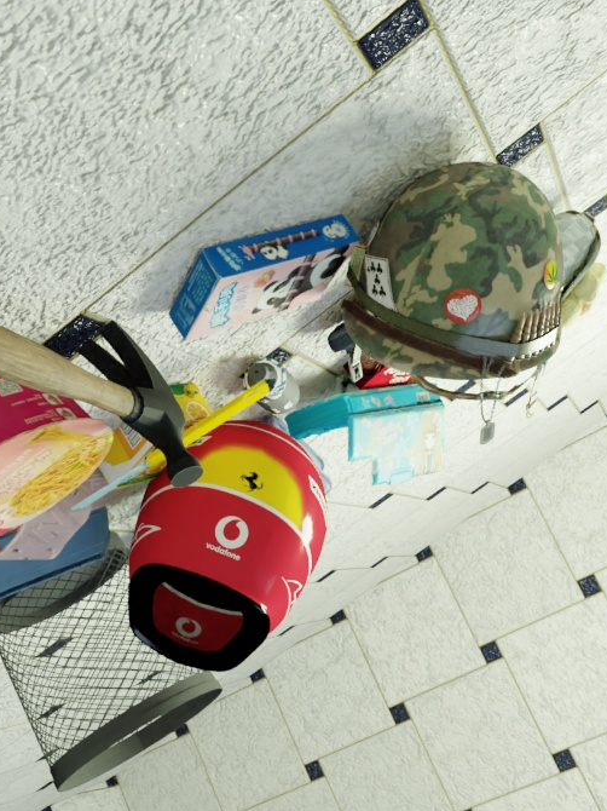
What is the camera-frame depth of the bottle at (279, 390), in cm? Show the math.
Edge pixels: (261, 359), (281, 414)
Physical size across the line of sight ≈ 6.1 cm
Apparent size = √((281 - 261)² + (414 - 359)²) = 59 px
Focal length ≈ 1110 px
Depth = focal length · physical size / apparent size = 1110 · 6.1 / 59 = 114.8 cm
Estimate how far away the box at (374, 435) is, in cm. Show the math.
Edge pixels: (287, 428), (443, 409)
Physical size across the line of sight ≈ 19.0 cm
Apparent size = √((443 - 287)² + (428 - 409)²) = 157 px
Depth = focal length · physical size / apparent size = 1110 · 19.0 / 157 = 134.3 cm
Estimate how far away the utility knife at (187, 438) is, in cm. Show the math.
Edge pixels: (77, 510), (273, 380)
Physical size across the line of sight ≈ 22.3 cm
Apparent size = √((273 - 77)² + (510 - 380)²) = 235 px
Depth = focal length · physical size / apparent size = 1110 · 22.3 / 235 = 105.3 cm
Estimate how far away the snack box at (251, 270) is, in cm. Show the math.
Edge pixels: (175, 298), (358, 240)
Physical size across the line of sight ≈ 16.1 cm
Apparent size = √((358 - 175)² + (298 - 240)²) = 192 px
Depth = focal length · physical size / apparent size = 1110 · 16.1 / 192 = 93.1 cm
